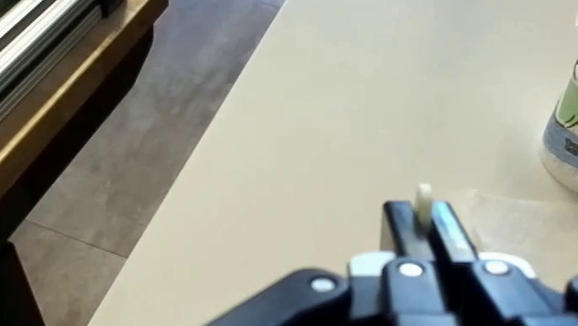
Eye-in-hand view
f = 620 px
Operator: What's the depth of the spot at (120, 307) in this frame? Roughly is fine.
Robot: Roughly 27 centimetres
Operator: depth of the spot at (369, 128)
Roughly is fine.
Robot: Roughly 36 centimetres
Operator: From this vantage point, how far off is the spot at (451, 257)? Roughly is fine.
Robot: Roughly 14 centimetres
Operator: Distance, the spot at (178, 270) to the spot at (120, 307)? Roughly is fine.
Robot: Roughly 3 centimetres
Operator: Tell me the distance from the viewpoint to the spot at (443, 75). Roughly is fine.
Robot: Roughly 40 centimetres
Operator: Using depth, how far is the spot at (462, 19) from the spot at (369, 128)? Roughly is fine.
Robot: Roughly 14 centimetres
Operator: How far does the camera sit from the spot at (178, 270)? Roughly is fine.
Robot: Roughly 29 centimetres
Operator: If I'm looking through this camera, how far away is the spot at (462, 19)? Roughly is fine.
Robot: Roughly 44 centimetres
